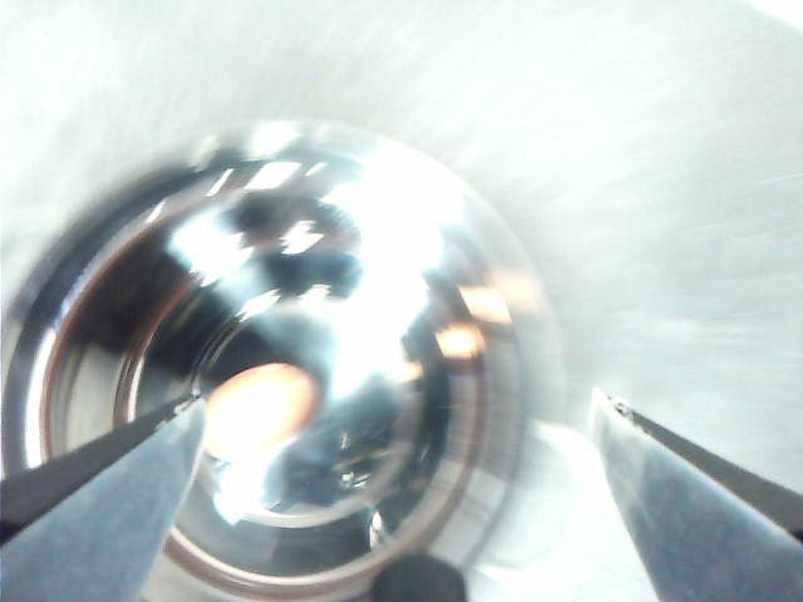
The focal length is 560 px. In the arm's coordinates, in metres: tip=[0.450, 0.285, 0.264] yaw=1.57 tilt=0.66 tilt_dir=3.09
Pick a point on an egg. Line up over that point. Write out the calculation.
Egg: at (259, 406)
Going straight down, the gripper lands at: (391, 443)
Gap right in the picture: about -0.081 m
Gap up in the picture: about 0.021 m
Picture right, in the arm's axes = (cos(yaw), sin(yaw)) = (cos(1.57), sin(1.57)) = (0.001, 1.000)
Picture up, in the arm's axes = (-sin(yaw), cos(yaw)) = (-1.000, 0.001)
Move = gap right * picture right + gap up * picture up = -0.081 * (0.001, 1.000) + 0.021 * (-1.000, 0.001) = (-0.021, -0.081) m
New position = tip + move = (0.450, 0.285) + (-0.021, -0.081) = (0.429, 0.204) m
Distance to move = sqrt((-0.021)^2 + (-0.081)^2) = 0.084 m
Lined up before moving (within 0.02 m)? 0.084 >= 0.02, so no
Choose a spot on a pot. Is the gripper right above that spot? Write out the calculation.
Pot: at (271, 364)
Going straight down, the gripper lands at: (391, 443)
Gap right in the picture: about -0.076 m
Gap up in the picture: about 0.047 m
Picture right, in the arm's axes = (cos(yaw), sin(yaw)) = (cos(1.57), sin(1.57)) = (0.001, 1.000)
Picture up, in the arm's axes = (-sin(yaw), cos(yaw)) = (-1.000, 0.001)
Move = gap right * picture right + gap up * picture up = -0.076 * (0.001, 1.000) + 0.047 * (-1.000, 0.001) = (-0.047, -0.076) m
New position = tip + move = (0.450, 0.285) + (-0.047, -0.076) = (0.403, 0.209) m
Distance to move = sqrt((-0.047)^2 + (-0.076)^2) = 0.089 m
Lined up (within 0.02 m)? 0.089 >= 0.02, so no
